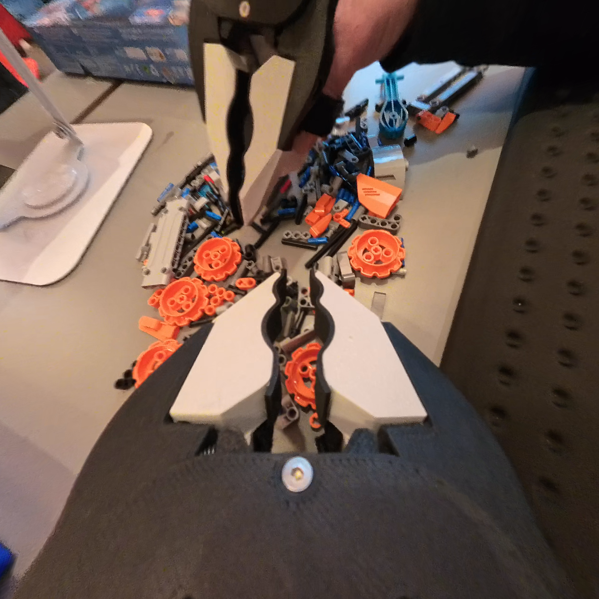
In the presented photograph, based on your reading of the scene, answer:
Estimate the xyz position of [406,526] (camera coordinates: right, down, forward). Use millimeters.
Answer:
(18, 38, 43)

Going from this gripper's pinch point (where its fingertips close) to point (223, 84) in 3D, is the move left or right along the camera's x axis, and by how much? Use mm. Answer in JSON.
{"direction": "left", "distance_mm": 46}

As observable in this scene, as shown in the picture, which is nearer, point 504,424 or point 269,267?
point 504,424

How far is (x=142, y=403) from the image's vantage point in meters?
0.066

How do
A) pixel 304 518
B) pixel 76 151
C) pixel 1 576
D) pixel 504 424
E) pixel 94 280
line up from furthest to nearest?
pixel 76 151 > pixel 94 280 > pixel 1 576 > pixel 504 424 > pixel 304 518

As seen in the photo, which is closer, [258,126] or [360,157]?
[258,126]

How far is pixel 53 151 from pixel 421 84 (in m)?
0.446

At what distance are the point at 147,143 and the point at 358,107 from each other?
244 millimetres

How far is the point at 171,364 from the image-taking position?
0.078m

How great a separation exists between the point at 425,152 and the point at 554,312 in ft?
0.553

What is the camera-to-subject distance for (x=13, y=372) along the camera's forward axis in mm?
206

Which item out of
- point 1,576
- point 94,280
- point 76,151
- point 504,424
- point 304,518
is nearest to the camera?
point 304,518

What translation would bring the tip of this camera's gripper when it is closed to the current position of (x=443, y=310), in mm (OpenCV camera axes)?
(98, 23, 20)

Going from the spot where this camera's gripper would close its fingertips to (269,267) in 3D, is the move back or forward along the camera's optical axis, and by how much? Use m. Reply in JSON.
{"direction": "forward", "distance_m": 0.047}

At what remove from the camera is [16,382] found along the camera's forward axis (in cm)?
20.2

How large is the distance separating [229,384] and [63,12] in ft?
1.950

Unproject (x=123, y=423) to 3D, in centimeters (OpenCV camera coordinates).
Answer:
(-4.3, 3.1, 6.2)

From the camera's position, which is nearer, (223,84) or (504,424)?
(504,424)

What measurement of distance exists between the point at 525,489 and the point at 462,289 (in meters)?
0.109

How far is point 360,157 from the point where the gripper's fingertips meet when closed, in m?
0.150

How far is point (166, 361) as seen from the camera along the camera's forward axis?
0.257 ft

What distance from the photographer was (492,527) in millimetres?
43

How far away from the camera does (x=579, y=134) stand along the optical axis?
185 millimetres

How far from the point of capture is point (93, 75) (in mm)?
388

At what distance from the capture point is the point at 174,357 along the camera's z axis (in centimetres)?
8.0

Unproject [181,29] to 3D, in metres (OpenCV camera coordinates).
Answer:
(-0.131, -0.300, 0.279)

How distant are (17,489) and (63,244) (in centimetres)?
20.5
